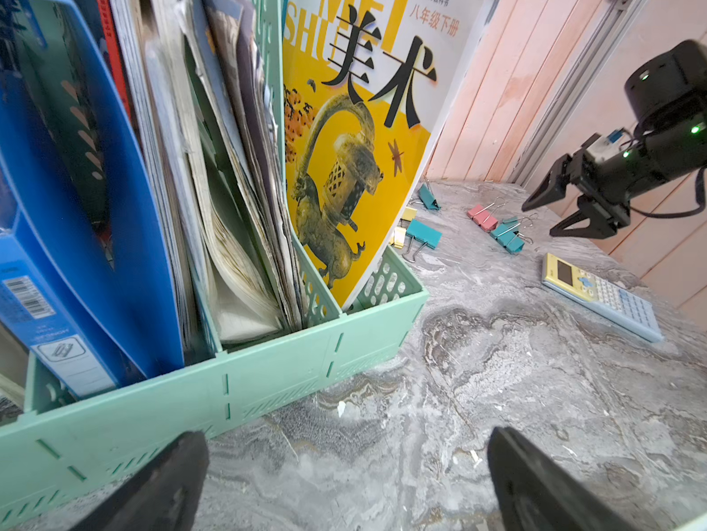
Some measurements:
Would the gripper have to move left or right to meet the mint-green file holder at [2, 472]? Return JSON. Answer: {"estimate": "left"}
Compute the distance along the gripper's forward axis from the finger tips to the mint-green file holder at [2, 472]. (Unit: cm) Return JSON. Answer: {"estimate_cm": 2.0}
